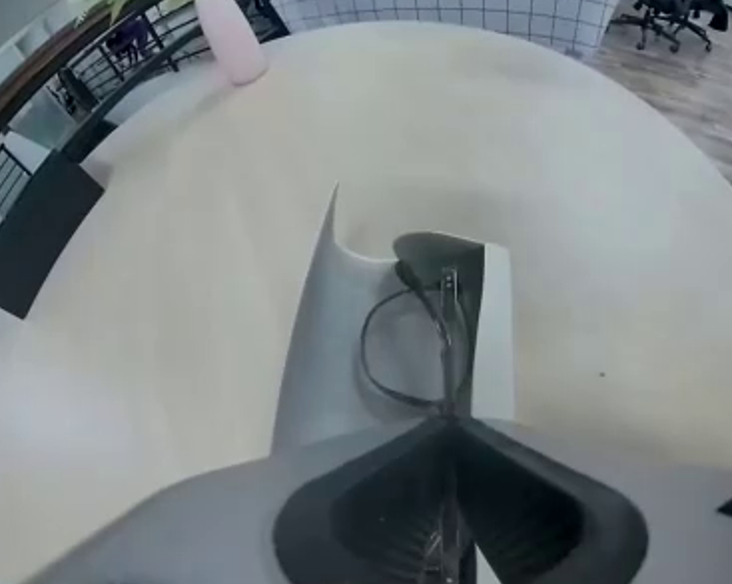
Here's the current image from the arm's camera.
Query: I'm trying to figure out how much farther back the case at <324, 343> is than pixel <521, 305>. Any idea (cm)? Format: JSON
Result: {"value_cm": 2.6}
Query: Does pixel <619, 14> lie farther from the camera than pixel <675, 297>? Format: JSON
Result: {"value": true}
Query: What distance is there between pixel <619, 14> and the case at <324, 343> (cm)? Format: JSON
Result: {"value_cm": 310.1}
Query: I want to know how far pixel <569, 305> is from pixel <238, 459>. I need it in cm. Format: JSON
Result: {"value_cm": 19.2}
